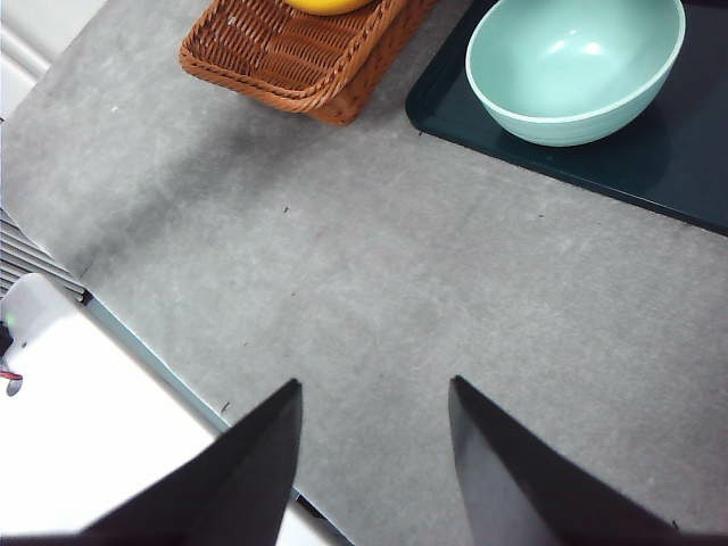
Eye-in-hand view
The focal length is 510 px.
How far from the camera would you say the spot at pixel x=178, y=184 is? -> 48.0 cm.
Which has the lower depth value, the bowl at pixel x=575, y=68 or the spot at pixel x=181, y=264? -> The bowl at pixel x=575, y=68.
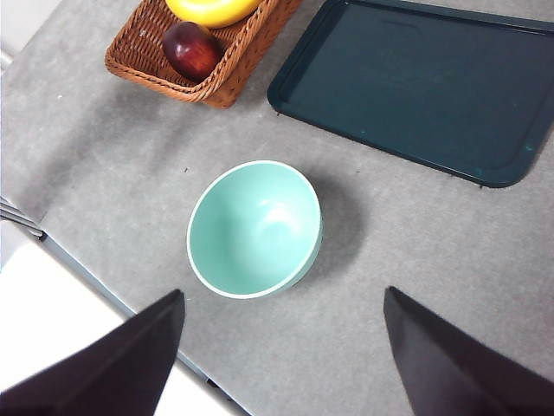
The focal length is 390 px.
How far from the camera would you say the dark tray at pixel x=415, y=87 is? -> 37.4 cm.
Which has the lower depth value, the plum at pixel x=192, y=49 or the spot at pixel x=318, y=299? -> The spot at pixel x=318, y=299.
